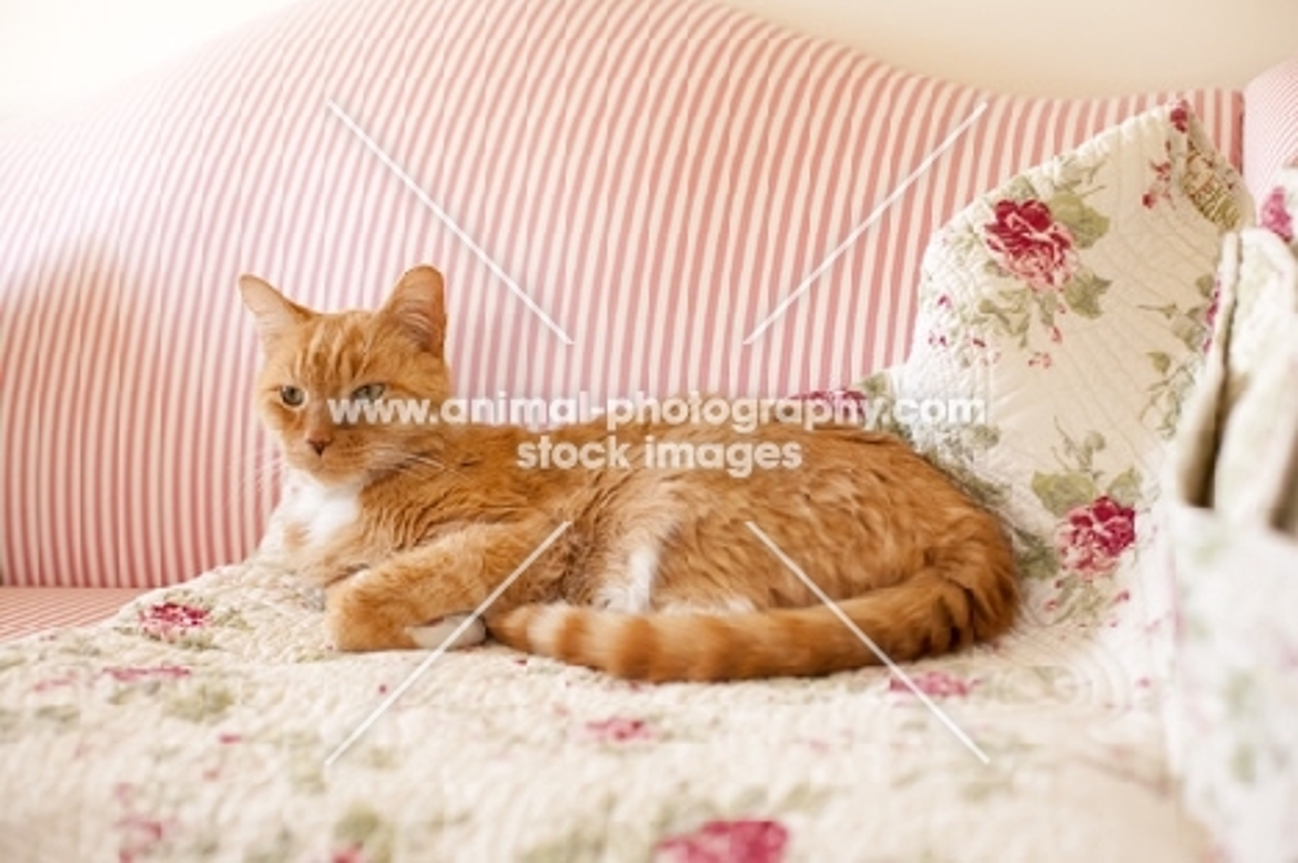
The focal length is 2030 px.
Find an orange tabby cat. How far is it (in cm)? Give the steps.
Location: (622, 523)
Edges: (284, 450), (1010, 611)
Size in pixels = √((1010 - 284)² + (611 - 450)²) = 744 px
True size ≈ 47.6 cm
Depth = focal length × true size / size in pixels = 2030 × 47.6 / 744 = 129.9 cm
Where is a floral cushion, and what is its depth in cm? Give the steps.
Location: (1074, 359)
Edges: (1046, 625), (1108, 131)
Size in pixels = √((1108 - 1046)² + (625 - 131)²) = 498 px
True size ≈ 32.1 cm
Depth = focal length × true size / size in pixels = 2030 × 32.1 / 498 = 130.8 cm
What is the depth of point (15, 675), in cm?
118.3
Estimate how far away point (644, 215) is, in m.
1.542
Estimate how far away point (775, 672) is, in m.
1.178
